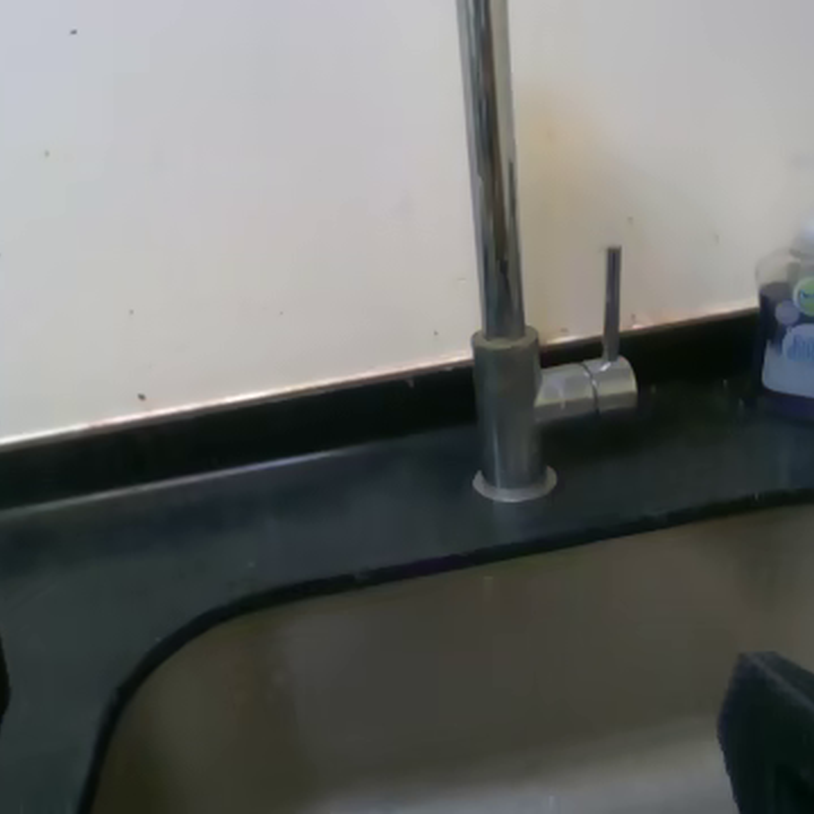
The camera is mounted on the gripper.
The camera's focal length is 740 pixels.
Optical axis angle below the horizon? 25°
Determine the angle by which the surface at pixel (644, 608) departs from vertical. 9°
